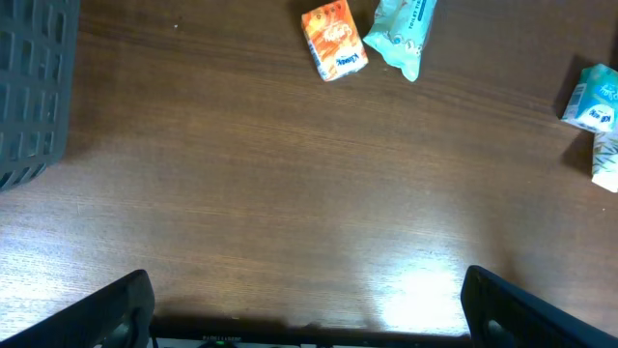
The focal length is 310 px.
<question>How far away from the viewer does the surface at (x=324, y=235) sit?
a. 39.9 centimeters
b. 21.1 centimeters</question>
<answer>a.</answer>
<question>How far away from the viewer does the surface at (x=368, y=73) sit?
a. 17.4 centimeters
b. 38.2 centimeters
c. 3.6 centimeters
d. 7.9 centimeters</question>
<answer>b.</answer>
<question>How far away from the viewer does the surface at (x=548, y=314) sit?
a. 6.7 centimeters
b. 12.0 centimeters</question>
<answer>a.</answer>
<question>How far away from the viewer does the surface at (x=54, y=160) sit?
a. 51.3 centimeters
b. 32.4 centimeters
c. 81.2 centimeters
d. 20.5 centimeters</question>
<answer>b.</answer>
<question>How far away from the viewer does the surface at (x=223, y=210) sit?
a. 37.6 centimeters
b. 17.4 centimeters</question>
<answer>a.</answer>
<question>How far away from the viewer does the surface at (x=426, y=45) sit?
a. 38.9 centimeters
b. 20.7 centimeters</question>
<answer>a.</answer>
